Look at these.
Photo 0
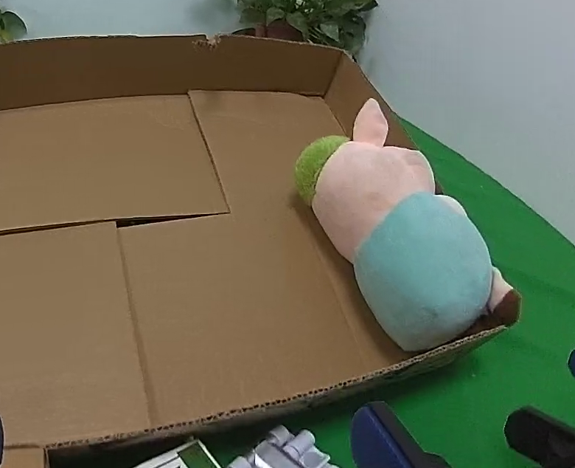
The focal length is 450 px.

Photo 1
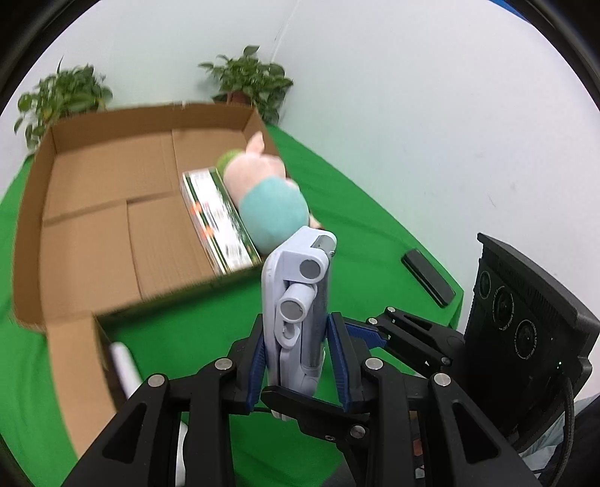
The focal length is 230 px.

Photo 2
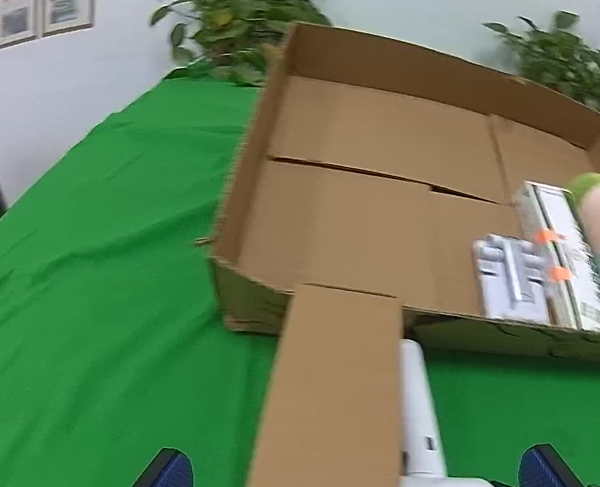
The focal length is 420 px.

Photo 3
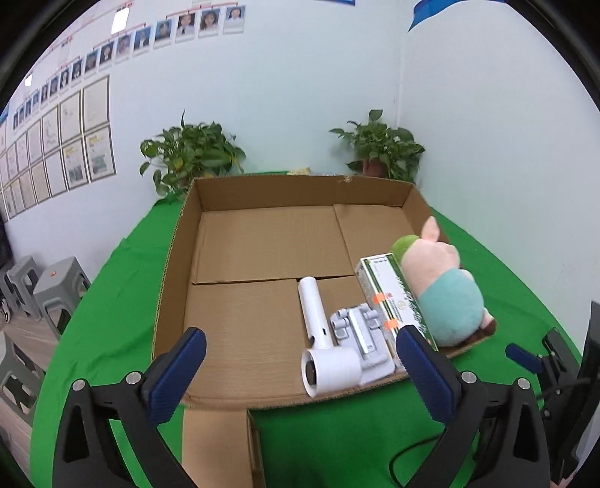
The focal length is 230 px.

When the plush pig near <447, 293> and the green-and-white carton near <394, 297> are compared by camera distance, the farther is the green-and-white carton.
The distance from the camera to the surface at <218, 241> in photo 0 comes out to 36.3 cm.
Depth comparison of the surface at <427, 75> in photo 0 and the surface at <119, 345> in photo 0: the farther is the surface at <427, 75> in photo 0.
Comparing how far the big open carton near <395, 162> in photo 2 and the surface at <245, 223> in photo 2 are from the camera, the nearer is the surface at <245, 223> in photo 2.
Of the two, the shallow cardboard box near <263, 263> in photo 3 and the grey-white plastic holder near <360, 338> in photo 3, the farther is the shallow cardboard box.
